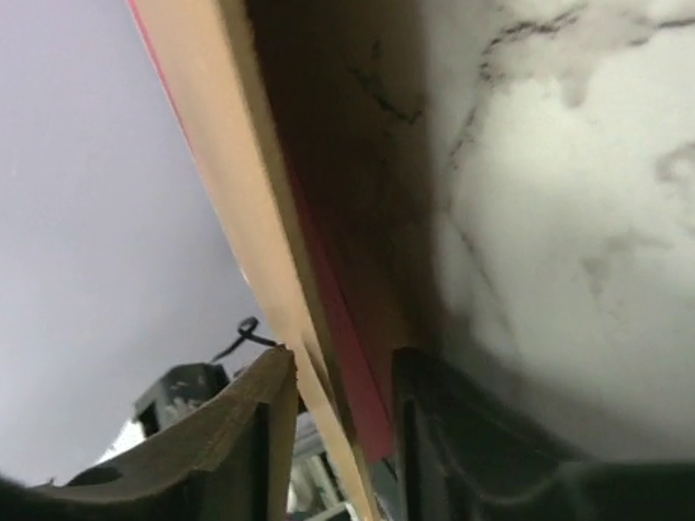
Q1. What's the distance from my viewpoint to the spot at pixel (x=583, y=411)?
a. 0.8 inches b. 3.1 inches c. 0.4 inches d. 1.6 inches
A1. b

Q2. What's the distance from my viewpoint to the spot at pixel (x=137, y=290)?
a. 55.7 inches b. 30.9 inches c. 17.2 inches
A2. b

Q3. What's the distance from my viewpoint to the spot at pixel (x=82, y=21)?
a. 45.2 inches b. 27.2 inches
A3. b

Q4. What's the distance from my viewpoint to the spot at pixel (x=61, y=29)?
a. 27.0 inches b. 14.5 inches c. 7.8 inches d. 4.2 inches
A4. a

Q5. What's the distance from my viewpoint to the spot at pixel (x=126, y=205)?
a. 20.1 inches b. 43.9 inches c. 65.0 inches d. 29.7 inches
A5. d

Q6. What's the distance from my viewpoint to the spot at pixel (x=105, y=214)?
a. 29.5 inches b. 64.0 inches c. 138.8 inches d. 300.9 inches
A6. a

